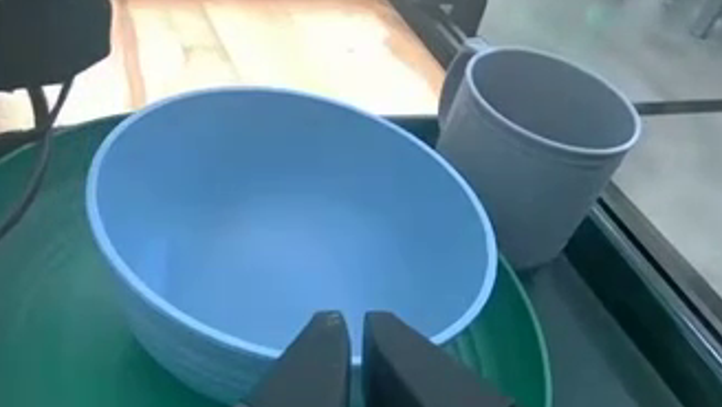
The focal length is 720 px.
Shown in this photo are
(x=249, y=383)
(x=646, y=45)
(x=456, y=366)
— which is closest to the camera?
(x=456, y=366)

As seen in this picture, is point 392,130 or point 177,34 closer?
point 392,130

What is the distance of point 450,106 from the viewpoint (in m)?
0.400

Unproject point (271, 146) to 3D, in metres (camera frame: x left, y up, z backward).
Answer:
(0.040, 0.025, -0.316)

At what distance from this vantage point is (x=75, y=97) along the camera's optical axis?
407mm

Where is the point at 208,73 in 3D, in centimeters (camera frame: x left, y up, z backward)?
(10.0, 8.4, -46.2)

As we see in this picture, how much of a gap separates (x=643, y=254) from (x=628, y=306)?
0.038 metres

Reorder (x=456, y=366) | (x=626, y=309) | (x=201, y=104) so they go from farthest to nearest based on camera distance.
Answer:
1. (x=626, y=309)
2. (x=201, y=104)
3. (x=456, y=366)

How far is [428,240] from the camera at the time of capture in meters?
0.299

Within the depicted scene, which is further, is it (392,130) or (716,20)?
(716,20)

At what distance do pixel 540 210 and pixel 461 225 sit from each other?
3.05 inches

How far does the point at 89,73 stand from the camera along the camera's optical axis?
42.8cm

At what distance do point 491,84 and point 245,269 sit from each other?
0.527 feet

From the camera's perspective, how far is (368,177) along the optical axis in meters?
0.319

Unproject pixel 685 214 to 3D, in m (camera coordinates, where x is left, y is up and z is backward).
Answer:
(-0.882, -0.034, -2.062)

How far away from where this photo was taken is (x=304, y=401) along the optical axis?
0.077 m

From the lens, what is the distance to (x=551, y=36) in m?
2.709

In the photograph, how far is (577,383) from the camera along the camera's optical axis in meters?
0.339

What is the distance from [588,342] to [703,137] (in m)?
2.294

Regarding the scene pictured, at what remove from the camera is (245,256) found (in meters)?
0.314

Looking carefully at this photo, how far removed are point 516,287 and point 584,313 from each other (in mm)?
76

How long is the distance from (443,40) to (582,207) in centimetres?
23.9
